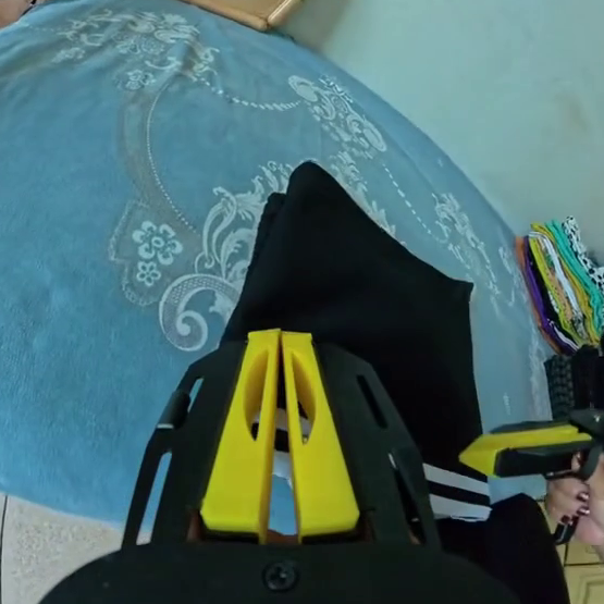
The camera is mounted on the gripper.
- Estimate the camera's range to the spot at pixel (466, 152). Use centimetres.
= 94.4
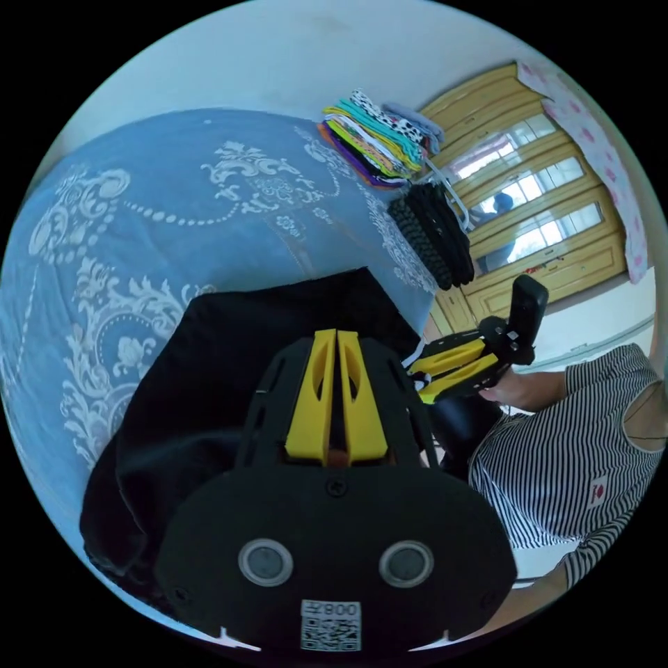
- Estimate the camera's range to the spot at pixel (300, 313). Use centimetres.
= 28.2
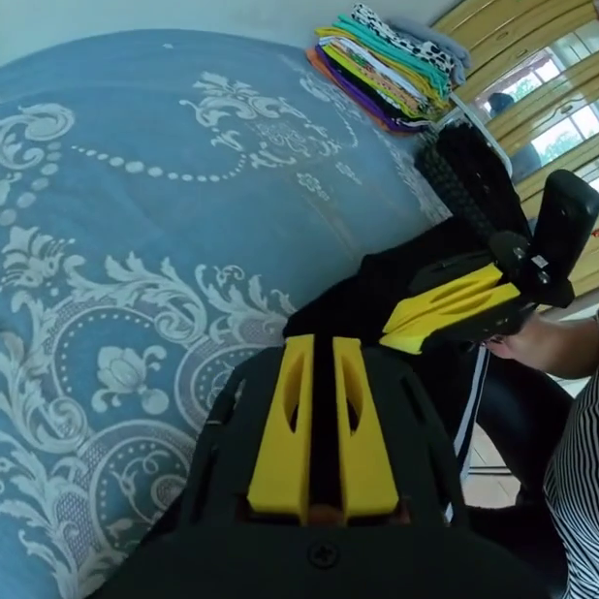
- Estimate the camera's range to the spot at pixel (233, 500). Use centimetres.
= 5.5
